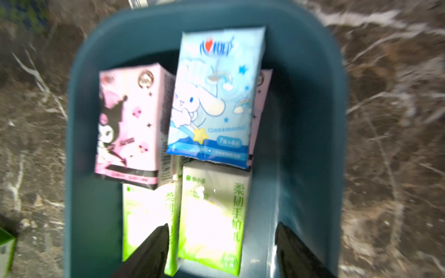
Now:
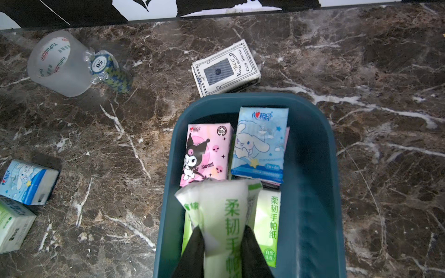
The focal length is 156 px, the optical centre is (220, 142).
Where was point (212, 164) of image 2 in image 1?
[133, 139]
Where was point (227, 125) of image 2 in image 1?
[155, 69]
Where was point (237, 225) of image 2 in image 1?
moved
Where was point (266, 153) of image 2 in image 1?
[219, 118]
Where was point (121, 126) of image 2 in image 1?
[44, 83]
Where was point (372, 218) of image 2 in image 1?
[384, 206]
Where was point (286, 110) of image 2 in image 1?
[260, 31]
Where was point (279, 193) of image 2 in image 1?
[246, 178]
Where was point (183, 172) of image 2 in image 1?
[96, 152]
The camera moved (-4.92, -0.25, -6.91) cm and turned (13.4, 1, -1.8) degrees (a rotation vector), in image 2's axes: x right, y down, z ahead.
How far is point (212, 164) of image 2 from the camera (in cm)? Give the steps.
Match in image 1: (133, 139)
Lens distortion: small
Without the rotation = (133, 139) rotated by (-13.4, -1, 1.8) degrees = (127, 173)
Parallax in x = 127 - 212 = -85 px
Pixels from centre = 127 - 220 = -93 px
Depth = (focal length * move right - pixels from centre * move ahead) / parallax = (156 * (-4.92) - (-93) * (-6.91)) / (-85) = (-767.52 - 642.63) / (-85) = -1410.15 / (-85) = 16.6 cm
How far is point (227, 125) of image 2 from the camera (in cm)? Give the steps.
Match in image 1: (155, 69)
Lens distortion: small, but non-square pixels can throw off triangulation
Estimated depth ~ 17.4 cm
